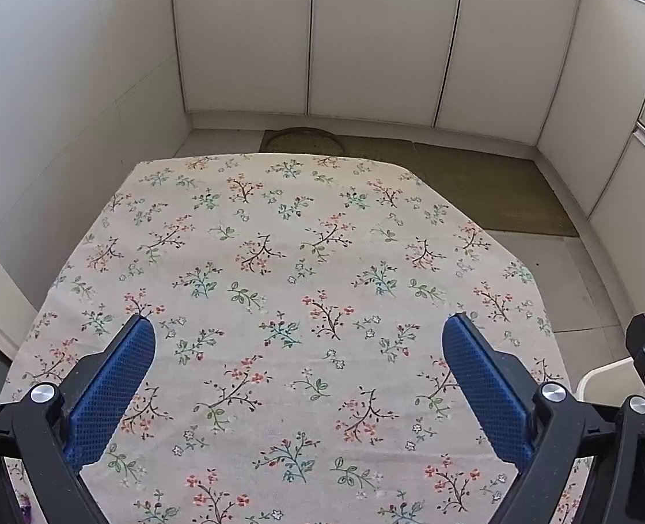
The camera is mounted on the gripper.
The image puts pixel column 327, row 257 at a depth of 16.1 in.
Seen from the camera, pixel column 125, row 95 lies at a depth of 25.6 in.
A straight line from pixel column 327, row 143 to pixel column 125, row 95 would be 24.1 in long.
